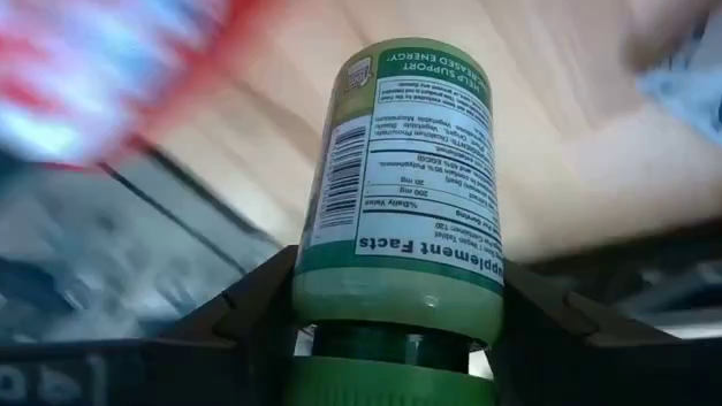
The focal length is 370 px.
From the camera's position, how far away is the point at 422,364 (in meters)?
0.067

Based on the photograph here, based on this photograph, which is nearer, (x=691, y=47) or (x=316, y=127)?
(x=691, y=47)

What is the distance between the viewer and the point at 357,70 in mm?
99

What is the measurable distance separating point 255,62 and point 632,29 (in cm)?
17.7

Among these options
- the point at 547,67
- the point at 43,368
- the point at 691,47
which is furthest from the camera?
the point at 547,67

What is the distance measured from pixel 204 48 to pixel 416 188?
18.4 centimetres

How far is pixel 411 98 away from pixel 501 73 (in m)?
0.110

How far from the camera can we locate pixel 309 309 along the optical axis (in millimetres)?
73

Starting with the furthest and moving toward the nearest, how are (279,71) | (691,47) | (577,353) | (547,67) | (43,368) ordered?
(279,71), (547,67), (691,47), (577,353), (43,368)

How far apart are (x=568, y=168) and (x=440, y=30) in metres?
0.101

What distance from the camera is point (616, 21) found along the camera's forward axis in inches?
5.84

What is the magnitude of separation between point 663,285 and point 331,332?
21.7 cm

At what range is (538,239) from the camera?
0.243m

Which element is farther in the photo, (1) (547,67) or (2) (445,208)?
(1) (547,67)

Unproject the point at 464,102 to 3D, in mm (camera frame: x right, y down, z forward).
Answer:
(25, -24, 91)

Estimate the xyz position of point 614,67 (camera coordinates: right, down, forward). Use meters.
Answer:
(0.109, -0.058, 0.160)

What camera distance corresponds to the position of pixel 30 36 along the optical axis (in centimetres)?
23.3

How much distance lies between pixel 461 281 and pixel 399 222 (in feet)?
0.052

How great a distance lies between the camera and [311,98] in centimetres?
21.3

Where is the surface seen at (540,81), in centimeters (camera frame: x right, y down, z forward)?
(8.3, -5.6, 17.2)

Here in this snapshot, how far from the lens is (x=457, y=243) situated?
73 millimetres

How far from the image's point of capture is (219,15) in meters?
0.191

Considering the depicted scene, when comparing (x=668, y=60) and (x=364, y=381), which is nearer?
(x=364, y=381)
